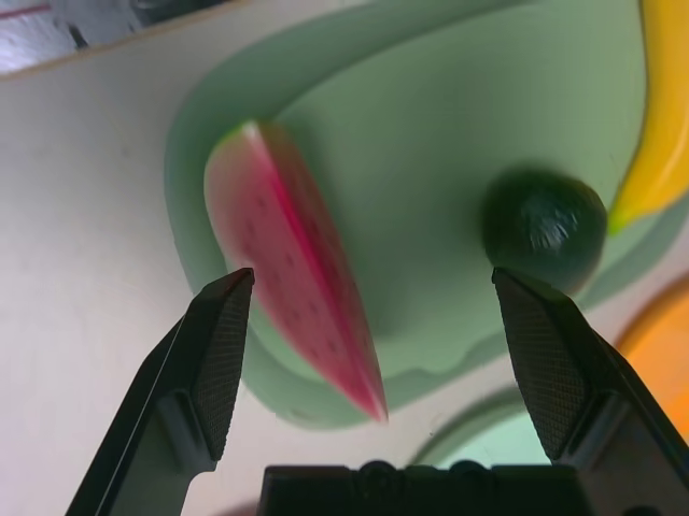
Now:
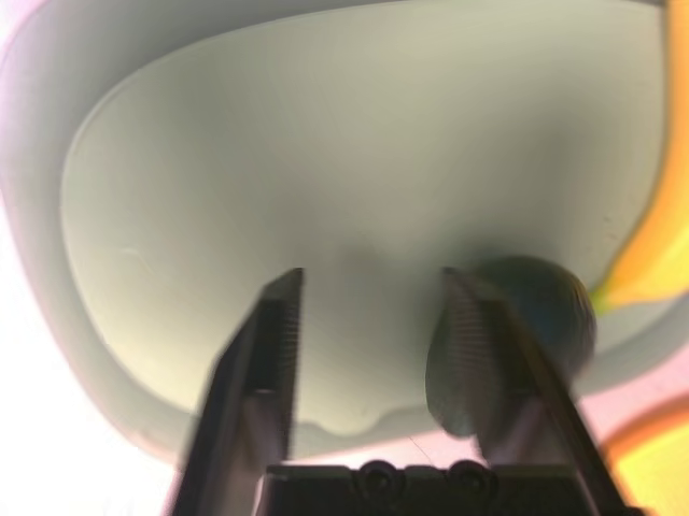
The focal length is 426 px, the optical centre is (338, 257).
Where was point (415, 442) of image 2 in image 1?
[493, 365]
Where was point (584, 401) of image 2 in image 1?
[609, 302]
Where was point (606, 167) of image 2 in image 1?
[608, 116]
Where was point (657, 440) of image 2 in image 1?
[662, 319]
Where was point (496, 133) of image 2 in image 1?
[529, 108]
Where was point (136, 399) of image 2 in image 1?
[282, 385]
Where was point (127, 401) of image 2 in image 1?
[275, 388]
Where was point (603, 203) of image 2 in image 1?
[608, 145]
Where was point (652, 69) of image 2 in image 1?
[633, 34]
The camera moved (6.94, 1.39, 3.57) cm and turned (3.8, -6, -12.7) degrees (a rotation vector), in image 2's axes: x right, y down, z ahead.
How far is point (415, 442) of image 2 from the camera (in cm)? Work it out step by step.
In image 1: (493, 365)
Lens distortion: small
Without the rotation = (493, 365) rotated by (-3.8, 6, 12.7) degrees = (516, 440)
Shift in x = 516 - 415 = 101 px
Pixels from centre = 516 - 338 = 178 px
Depth = (focal length · move right - pixels from centre · move ahead) / shift = (426 · 6.94 - 178 · 3.57) / 101 = (2956.44 - 635.46) / 101 = 2320.98 / 101 = 23.0 cm
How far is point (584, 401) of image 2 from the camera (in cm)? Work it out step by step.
In image 1: (609, 302)
Lens distortion: small
Without the rotation = (609, 302) rotated by (-3.8, 6, 12.7) degrees = (659, 405)
Shift in x = 659 - 584 = 75 px
Pixels from centre = 659 - 338 = 321 px
Depth = (focal length · move right - pixels from centre · move ahead) / shift = (426 · 6.94 - 321 · 3.57) / 75 = (2956.44 - 1145.97) / 75 = 1810.47 / 75 = 24.1 cm
